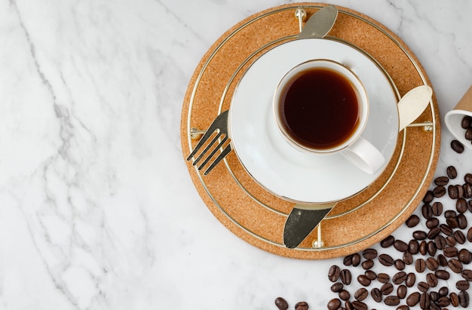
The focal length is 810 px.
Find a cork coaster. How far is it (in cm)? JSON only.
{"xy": [274, 210], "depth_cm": 71.6}
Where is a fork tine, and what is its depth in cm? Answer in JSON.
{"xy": [213, 152], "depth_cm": 71.0}
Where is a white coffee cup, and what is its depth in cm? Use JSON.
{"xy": [326, 112], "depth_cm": 65.5}
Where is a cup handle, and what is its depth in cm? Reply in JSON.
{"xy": [364, 156], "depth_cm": 62.0}
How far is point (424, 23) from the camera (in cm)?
76.4
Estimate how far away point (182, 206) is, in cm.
76.3
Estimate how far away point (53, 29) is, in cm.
77.7
